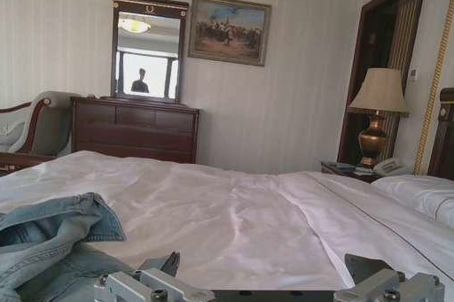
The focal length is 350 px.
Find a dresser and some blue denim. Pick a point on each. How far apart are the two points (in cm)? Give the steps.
Dresser: pixel (114, 127), depth: about 325.4 cm
Blue denim: pixel (32, 270), depth: about 37.5 cm
Offset in the image plane: about 116.0 cm
Depth offset = 325.4 - 37.5 = 287.9 cm
Distance = sqrt(offset in the image plane^2 + depth offset^2) = sqrt(116.0^2 + 287.9^2) = 310.4 cm
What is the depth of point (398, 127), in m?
2.750
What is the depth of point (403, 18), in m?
2.775
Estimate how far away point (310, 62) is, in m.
3.813
